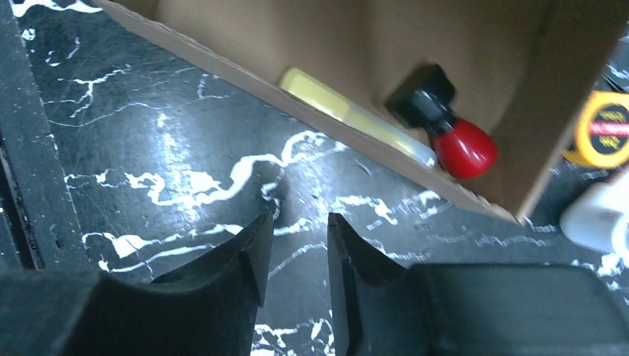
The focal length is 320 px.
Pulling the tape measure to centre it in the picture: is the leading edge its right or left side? left
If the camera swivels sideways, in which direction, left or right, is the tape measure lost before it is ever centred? left
